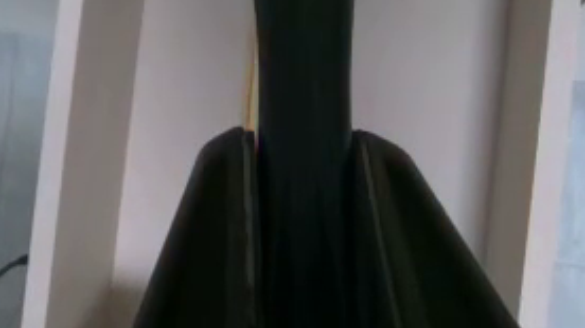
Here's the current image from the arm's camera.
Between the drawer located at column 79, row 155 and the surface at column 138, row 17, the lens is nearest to the drawer located at column 79, row 155.
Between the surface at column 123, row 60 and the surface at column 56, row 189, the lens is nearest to the surface at column 56, row 189.
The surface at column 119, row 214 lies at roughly 62.2 cm from the camera.
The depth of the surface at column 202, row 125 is 62.0 cm.
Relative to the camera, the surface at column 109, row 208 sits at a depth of 59.2 cm.
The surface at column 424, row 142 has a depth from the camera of 58.1 cm.
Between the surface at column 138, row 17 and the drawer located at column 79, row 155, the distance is 15.9 cm.
